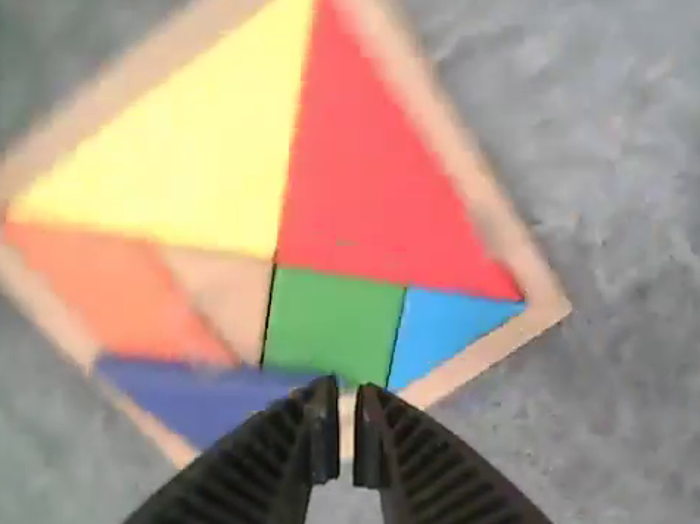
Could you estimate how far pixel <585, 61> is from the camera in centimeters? 18.4
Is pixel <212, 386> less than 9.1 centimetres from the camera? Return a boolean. False
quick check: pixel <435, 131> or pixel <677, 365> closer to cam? pixel <435, 131>
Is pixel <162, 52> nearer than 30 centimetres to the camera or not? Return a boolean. True
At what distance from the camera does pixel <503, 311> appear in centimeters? 19.8
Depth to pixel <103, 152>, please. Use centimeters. 18.6
